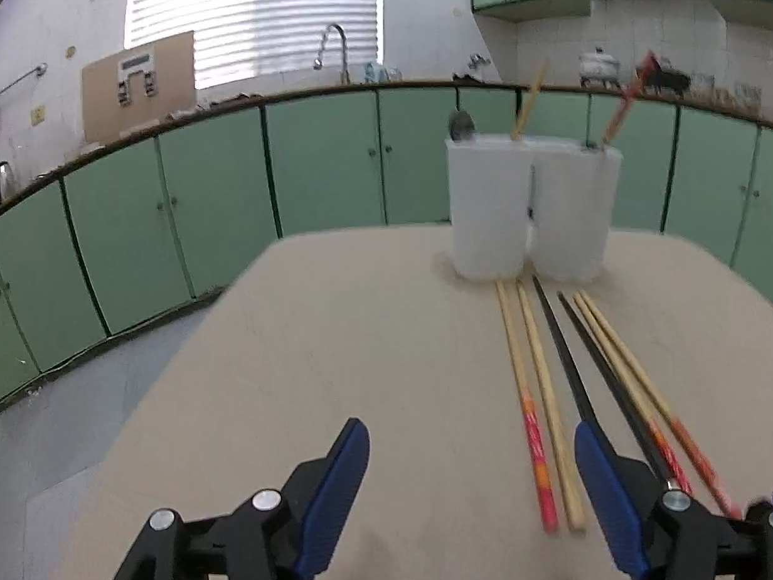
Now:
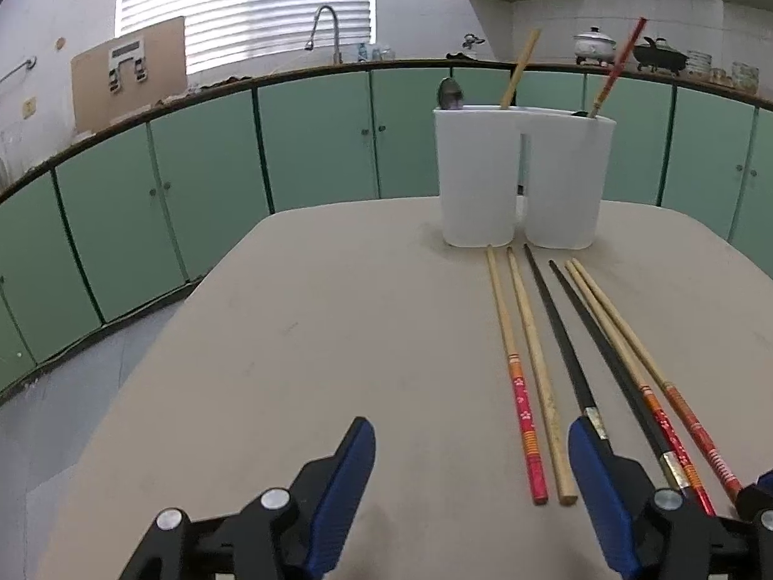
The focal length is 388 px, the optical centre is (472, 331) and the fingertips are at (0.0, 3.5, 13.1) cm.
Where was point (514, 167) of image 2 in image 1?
[524, 199]
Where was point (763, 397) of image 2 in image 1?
[764, 426]
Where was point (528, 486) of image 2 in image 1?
[539, 520]
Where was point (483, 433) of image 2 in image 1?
[497, 469]
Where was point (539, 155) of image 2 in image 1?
[548, 187]
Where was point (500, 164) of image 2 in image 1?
[511, 196]
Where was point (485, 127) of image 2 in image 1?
[497, 161]
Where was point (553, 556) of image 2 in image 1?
out of view
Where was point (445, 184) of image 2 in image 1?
[457, 216]
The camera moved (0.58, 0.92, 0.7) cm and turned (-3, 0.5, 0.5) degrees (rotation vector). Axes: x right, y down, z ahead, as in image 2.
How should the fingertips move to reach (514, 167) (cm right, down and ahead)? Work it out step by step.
In image 1: (524, 199)
Lens distortion: too large to triangulate
Depth ≈ 29.7 cm
Right of the camera ≈ 3.4 cm
Down from the camera ≈ -13.5 cm
From the fingertips = (right, down, depth) - fingertips = (3.4, -13.5, 29.7) - (0.0, 3.5, 13.1) = (3.4, -17.0, 16.6) cm
Between the fingers? no
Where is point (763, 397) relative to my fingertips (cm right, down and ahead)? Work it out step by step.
In image 1: (764, 426)
Lens distortion: too large to triangulate
Depth ≈ 18.3 cm
Right of the camera ≈ 17.6 cm
Down from the camera ≈ 3.9 cm
From the fingertips = (right, down, depth) - fingertips = (17.6, 3.9, 18.3) - (0.0, 3.5, 13.1) = (17.6, 0.4, 5.2) cm
Between the fingers? no
